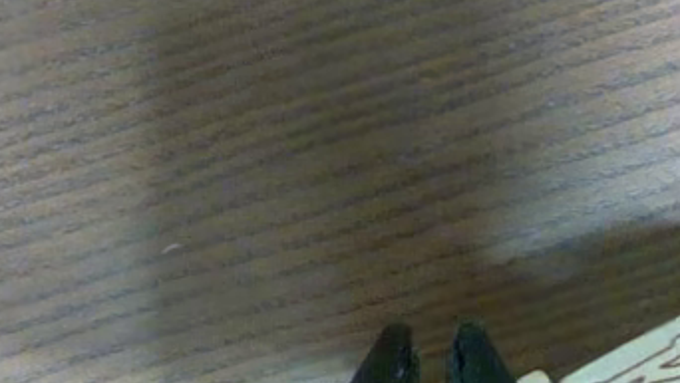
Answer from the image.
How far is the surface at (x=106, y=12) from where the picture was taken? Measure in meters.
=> 0.117 m
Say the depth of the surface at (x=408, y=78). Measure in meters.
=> 0.112 m
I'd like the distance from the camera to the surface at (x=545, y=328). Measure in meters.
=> 0.116 m
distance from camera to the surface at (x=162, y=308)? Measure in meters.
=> 0.123 m
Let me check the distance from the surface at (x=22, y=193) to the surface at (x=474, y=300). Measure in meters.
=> 0.083 m
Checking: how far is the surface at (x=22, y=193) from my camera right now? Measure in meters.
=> 0.123 m
